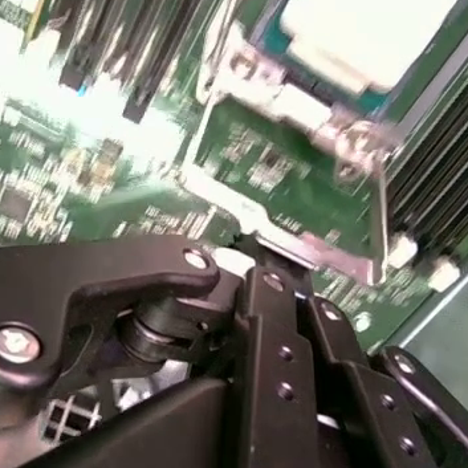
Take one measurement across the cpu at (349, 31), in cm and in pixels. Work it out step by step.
Real size ≈ 4.7 cm
Endpoints: (283, 31), (436, 31)
Size in the image = 436 - 283 = 153 px
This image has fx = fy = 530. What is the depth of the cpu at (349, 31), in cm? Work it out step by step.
Depth = focal length · real size / size in the image = 530 · 4.7 / 153 = 16.3 cm
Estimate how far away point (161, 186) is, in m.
0.195
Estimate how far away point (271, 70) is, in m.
0.168
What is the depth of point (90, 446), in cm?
6.8
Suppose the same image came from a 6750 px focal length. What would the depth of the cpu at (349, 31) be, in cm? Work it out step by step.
Depth = focal length · real size / size in the image = 6750 · 4.7 / 153 = 207.4 cm
